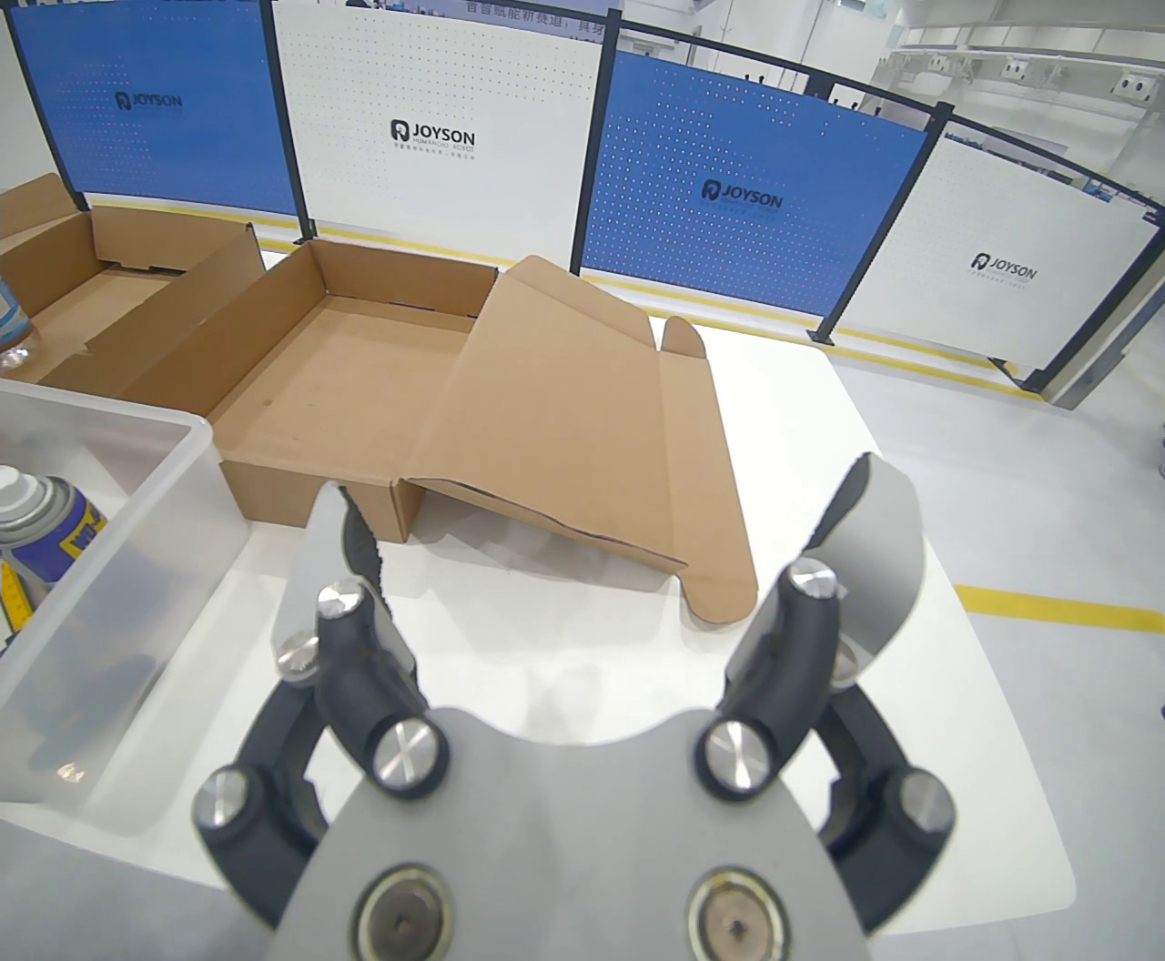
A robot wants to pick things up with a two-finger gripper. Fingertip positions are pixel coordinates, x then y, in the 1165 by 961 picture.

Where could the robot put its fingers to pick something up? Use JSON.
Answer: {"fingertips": [[654, 341], [708, 349]]}

